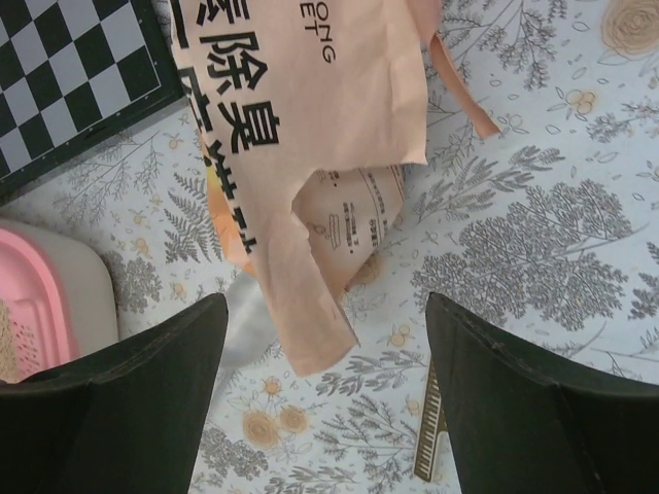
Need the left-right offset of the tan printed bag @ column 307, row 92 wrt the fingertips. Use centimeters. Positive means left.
0.9
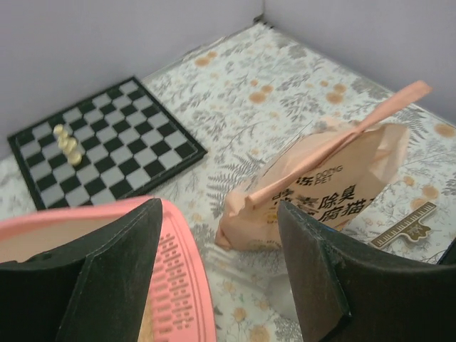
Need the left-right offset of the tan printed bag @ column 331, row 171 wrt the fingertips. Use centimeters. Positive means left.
-10.7
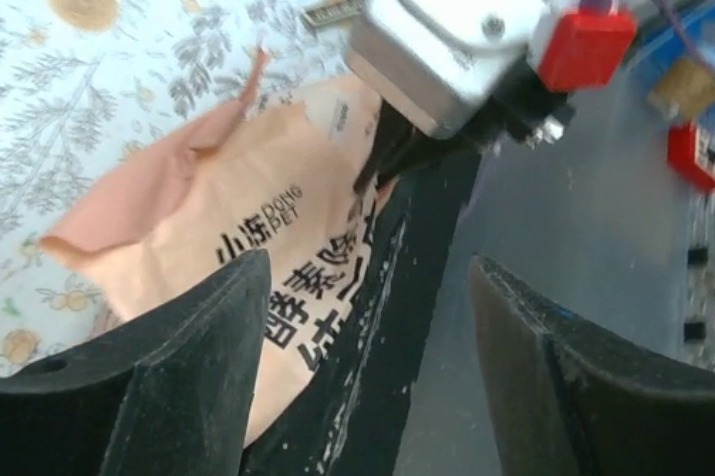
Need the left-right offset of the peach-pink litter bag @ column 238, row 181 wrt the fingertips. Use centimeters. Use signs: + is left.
6.3
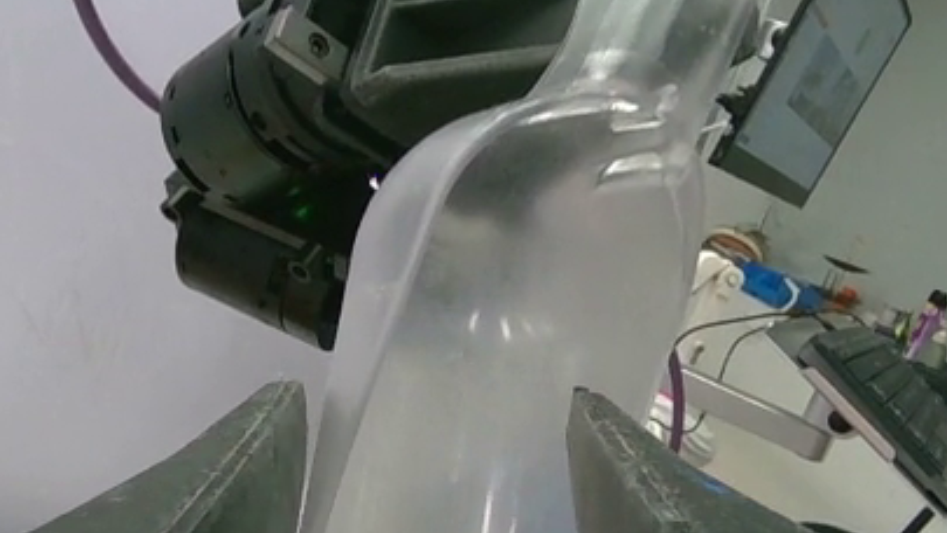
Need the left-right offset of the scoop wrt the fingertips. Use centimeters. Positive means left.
-1.5
